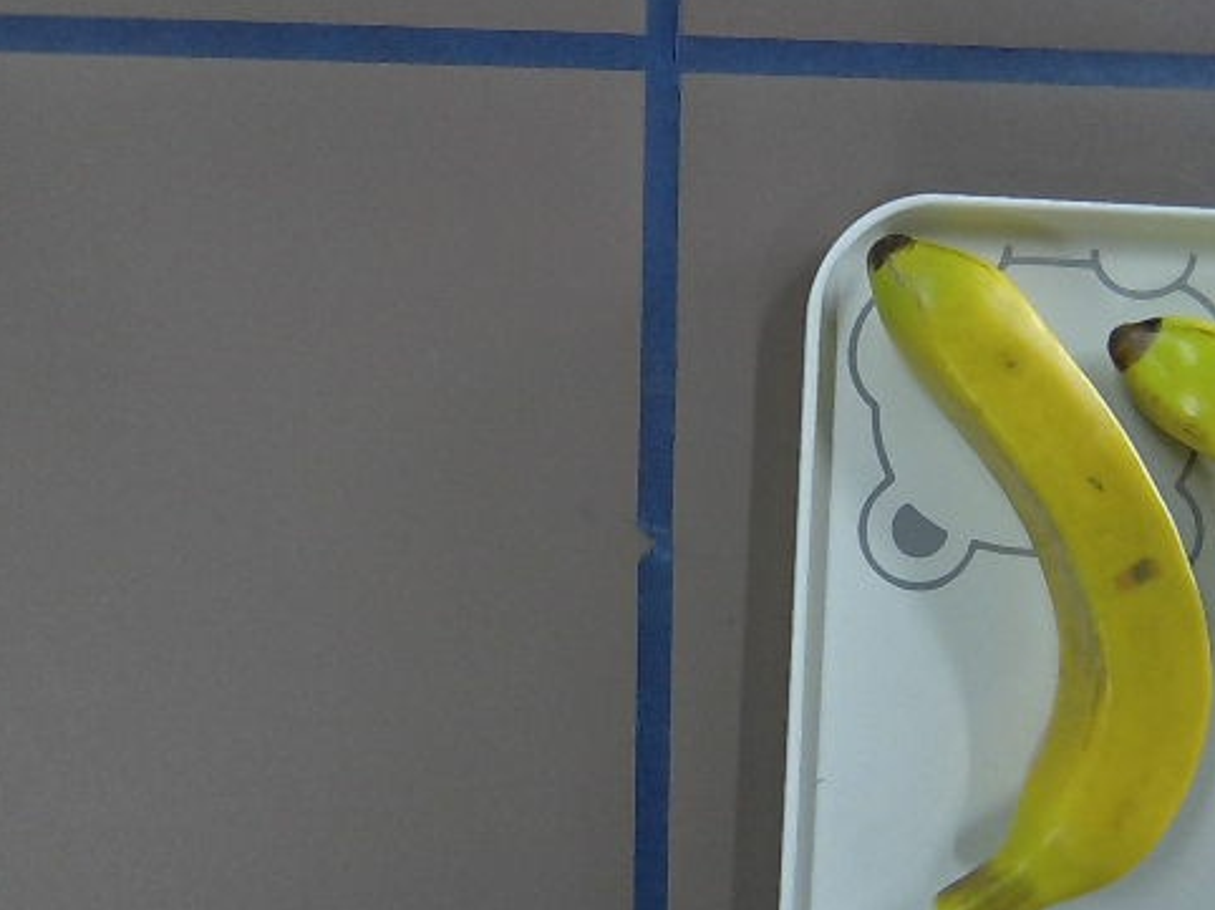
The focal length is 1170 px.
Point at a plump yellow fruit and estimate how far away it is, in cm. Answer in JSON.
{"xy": [1122, 749], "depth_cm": 31.6}
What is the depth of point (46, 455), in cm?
31.9
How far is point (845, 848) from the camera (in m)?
0.340
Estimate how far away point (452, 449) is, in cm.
32.7
